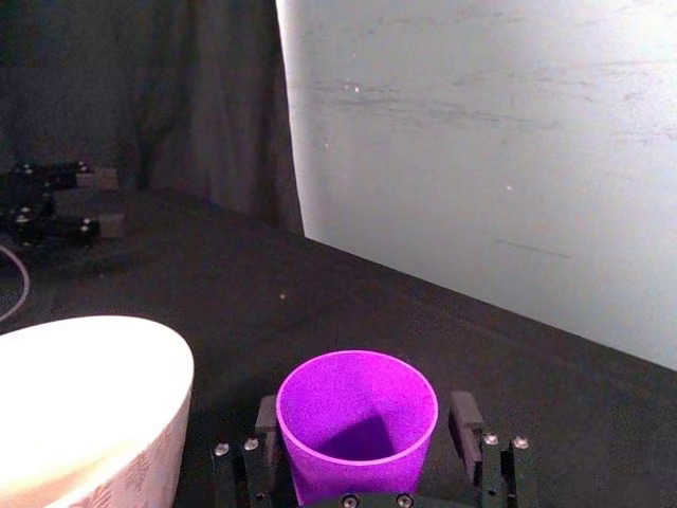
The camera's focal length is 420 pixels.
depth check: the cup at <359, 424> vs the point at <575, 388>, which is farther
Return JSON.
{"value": "point at <575, 388>"}
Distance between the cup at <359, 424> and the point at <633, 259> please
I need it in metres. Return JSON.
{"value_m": 0.567}
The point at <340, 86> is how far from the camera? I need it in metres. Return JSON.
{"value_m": 0.837}
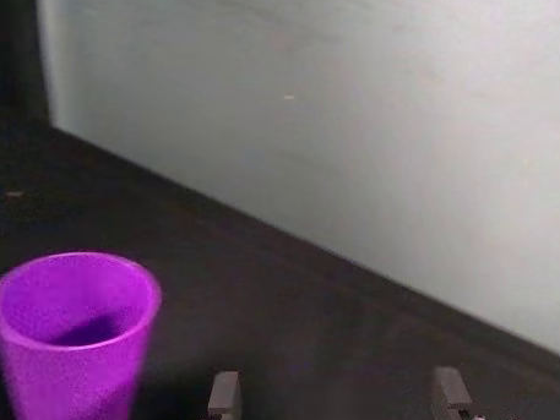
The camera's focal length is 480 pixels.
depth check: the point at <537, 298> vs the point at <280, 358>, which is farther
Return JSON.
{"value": "point at <537, 298>"}
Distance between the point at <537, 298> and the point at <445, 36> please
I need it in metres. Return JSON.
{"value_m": 0.391}
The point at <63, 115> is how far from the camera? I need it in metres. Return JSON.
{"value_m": 0.988}
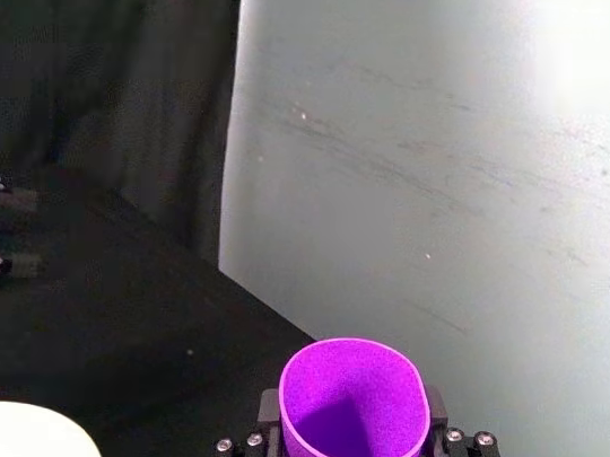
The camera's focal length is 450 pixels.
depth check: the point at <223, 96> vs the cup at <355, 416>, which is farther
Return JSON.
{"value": "point at <223, 96>"}
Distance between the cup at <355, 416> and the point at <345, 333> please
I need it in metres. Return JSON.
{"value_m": 0.718}
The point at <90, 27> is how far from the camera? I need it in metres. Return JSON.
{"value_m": 0.775}
